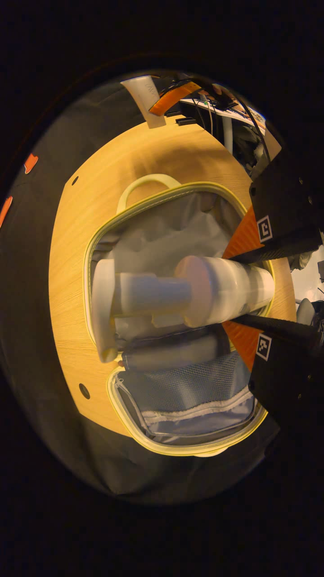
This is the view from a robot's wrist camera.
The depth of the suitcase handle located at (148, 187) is 24 cm.
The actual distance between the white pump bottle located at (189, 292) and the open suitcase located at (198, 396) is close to 20 cm.
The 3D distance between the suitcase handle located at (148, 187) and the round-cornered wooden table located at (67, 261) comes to 31 cm.
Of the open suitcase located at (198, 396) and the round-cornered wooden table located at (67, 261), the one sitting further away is the round-cornered wooden table.
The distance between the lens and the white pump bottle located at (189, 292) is 8 cm.
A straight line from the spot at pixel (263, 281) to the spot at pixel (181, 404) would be 23 cm long.
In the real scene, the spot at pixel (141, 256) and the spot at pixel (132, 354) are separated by 15 cm, point to point.
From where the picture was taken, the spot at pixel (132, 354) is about 19 cm away.
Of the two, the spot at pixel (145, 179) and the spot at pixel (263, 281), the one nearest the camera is the spot at pixel (263, 281).
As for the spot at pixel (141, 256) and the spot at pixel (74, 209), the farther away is the spot at pixel (74, 209).
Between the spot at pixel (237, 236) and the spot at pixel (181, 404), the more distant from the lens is the spot at pixel (181, 404).
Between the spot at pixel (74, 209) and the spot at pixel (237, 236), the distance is 46 cm.
